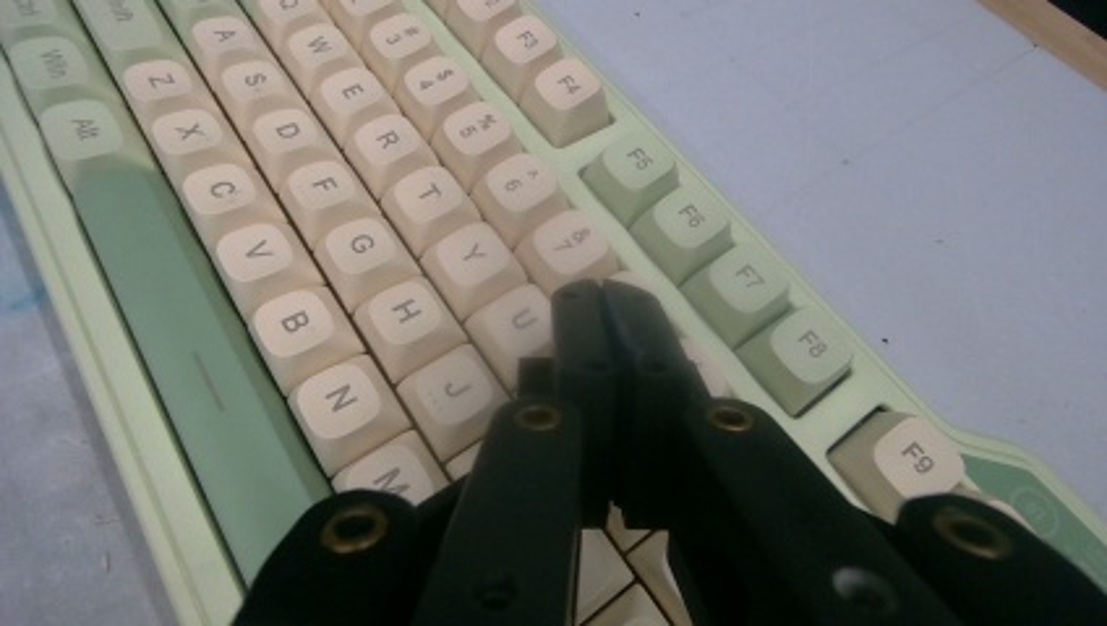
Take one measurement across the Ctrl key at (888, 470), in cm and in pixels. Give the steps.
True size ~ 1.9 cm
Endpoints: (860, 494), (937, 431)
Apparent size = sqrt((937 - 860)**2 + (494 - 431)**2) = 99 px
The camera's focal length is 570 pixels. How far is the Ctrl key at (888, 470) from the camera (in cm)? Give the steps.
Distance from the camera = focal length * true size / apparent size = 570 * 1.9 / 99 = 10.9 cm
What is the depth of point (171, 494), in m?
0.101
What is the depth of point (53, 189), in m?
0.126
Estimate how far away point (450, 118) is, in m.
0.137
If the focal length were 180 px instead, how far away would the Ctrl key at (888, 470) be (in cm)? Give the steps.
Distance from the camera = focal length * true size / apparent size = 180 * 1.9 / 99 = 3.5 cm
